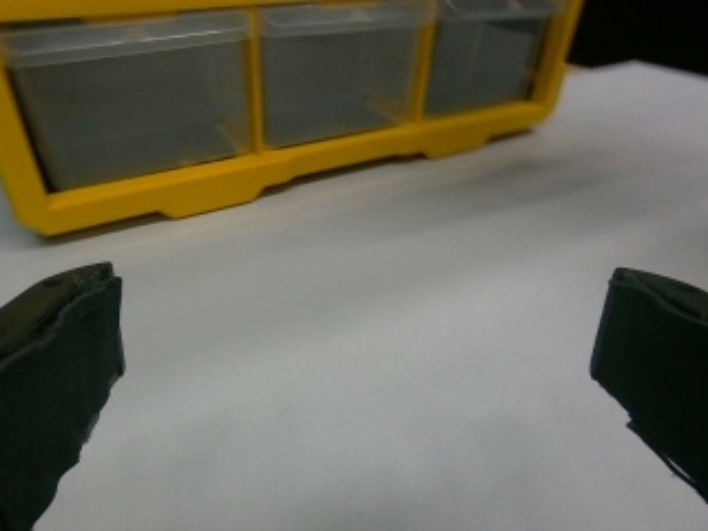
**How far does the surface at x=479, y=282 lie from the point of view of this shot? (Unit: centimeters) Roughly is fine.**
The camera is 24 cm from the surface at x=479, y=282.

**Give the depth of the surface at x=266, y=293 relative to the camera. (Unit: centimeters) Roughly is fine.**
I'd say 23 cm.

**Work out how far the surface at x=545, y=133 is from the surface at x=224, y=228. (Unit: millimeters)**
Just about 290 mm.

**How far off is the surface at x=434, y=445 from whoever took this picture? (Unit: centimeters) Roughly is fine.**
Depth: 17 cm.

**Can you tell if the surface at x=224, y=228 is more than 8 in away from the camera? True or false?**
true

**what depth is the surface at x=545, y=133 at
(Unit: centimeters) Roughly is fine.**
Maybe 42 cm.

